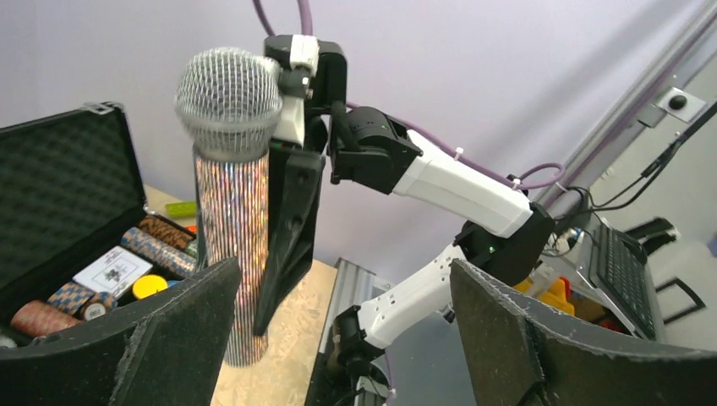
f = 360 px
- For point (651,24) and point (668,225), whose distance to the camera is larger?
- Between point (651,24) and point (668,225), the greater distance from the camera belongs to point (668,225).
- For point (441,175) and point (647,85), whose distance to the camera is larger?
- Between point (441,175) and point (647,85), the greater distance from the camera belongs to point (647,85).
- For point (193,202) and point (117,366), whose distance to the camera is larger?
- Between point (193,202) and point (117,366), the greater distance from the camera belongs to point (193,202).
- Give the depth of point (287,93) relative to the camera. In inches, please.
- The camera is separated from point (287,93) by 8.8 inches.
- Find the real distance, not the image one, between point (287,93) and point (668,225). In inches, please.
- Point (287,93) and point (668,225) are 56.3 inches apart.
